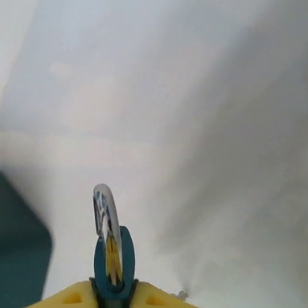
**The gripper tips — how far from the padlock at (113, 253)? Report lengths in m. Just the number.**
0.020

